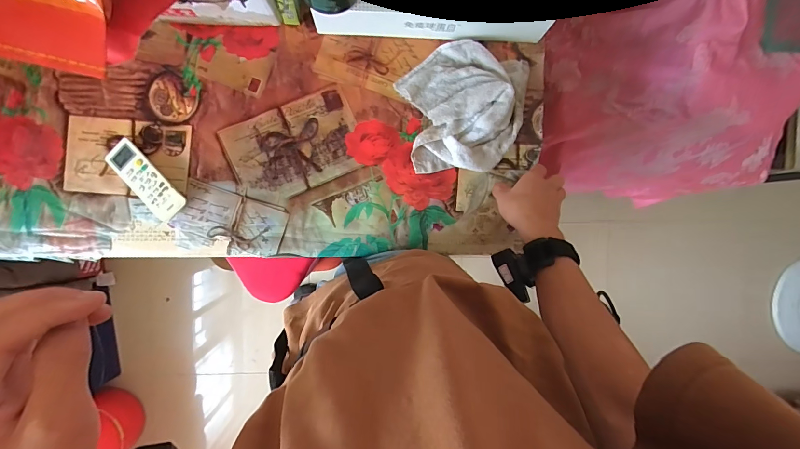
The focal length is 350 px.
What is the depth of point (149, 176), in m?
0.50
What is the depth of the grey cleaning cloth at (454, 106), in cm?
52.4
